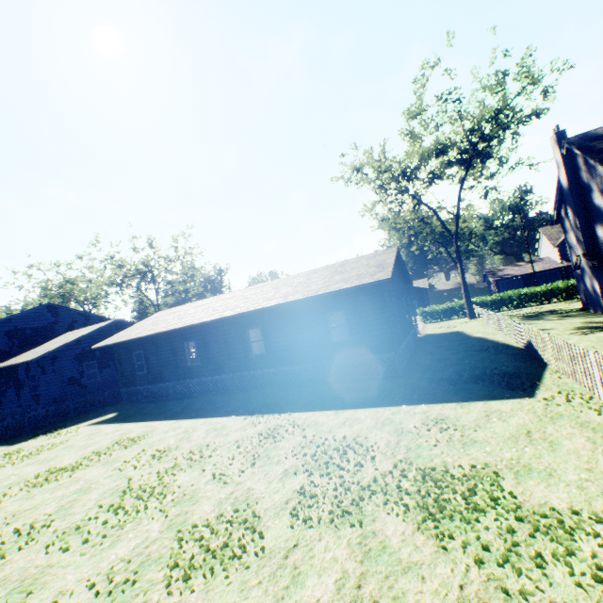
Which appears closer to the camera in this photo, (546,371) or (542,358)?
(546,371)

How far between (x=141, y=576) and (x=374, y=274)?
41.1 feet

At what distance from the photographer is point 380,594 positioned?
3.70 meters

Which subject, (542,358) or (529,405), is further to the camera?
(542,358)

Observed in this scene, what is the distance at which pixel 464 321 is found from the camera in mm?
29828

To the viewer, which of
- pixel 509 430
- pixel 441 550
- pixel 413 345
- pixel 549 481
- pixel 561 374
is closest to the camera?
pixel 441 550

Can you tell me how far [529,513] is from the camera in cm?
449

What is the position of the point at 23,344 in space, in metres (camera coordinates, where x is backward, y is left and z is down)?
(-28.45, 26.27, 4.05)

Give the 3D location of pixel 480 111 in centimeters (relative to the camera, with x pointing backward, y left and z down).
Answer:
(-2461, -1465, -1550)

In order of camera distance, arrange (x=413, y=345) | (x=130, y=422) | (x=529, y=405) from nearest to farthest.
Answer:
(x=529, y=405), (x=130, y=422), (x=413, y=345)

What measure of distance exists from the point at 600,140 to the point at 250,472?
25006mm

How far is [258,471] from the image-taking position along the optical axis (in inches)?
296

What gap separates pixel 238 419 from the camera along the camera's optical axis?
12.3 meters

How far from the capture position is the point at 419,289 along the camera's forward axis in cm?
5922

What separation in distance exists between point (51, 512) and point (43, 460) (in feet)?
20.6

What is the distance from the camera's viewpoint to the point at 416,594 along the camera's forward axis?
3607 mm

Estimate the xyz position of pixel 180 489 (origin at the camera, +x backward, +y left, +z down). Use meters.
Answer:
(-7.42, 2.98, 4.63)

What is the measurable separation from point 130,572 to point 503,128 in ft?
113

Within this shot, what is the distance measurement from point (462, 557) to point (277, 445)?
575 cm

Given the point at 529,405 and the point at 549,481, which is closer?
the point at 549,481

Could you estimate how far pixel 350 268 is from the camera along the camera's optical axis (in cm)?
1720

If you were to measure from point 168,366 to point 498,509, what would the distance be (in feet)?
65.1

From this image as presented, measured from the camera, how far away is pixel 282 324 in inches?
656
